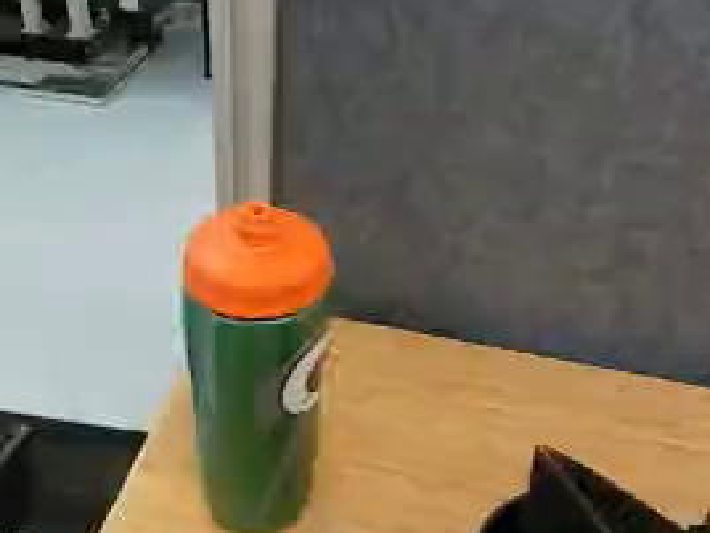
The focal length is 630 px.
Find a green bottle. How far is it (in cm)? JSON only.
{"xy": [258, 261], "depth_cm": 27.9}
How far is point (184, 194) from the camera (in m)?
2.038
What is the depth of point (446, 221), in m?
0.498
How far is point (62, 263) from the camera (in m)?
1.761
